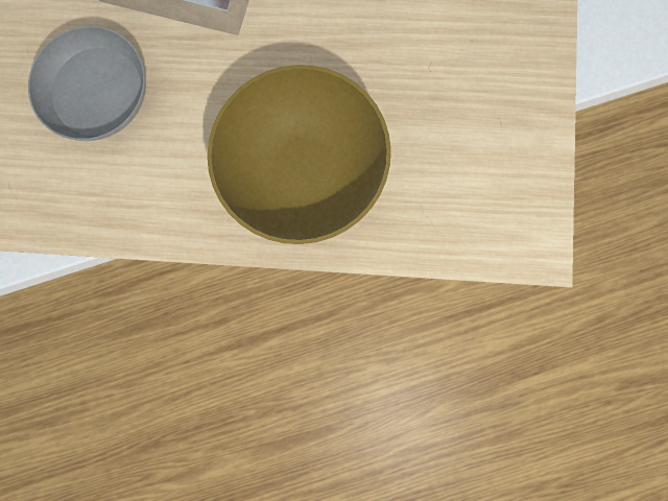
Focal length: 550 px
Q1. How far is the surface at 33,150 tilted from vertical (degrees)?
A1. 90°.

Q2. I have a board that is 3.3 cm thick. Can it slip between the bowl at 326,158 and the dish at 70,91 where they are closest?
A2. Yes.

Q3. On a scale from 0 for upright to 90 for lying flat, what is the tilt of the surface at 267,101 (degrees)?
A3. 32°.

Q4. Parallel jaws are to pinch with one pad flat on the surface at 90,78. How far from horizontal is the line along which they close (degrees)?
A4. 90°.

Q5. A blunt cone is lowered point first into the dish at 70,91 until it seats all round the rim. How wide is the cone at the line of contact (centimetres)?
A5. 8.9 cm.

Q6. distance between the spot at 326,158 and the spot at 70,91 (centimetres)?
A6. 21.3 cm.

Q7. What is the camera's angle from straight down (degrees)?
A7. 7°.

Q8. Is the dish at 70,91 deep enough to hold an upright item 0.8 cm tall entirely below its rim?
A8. Yes.

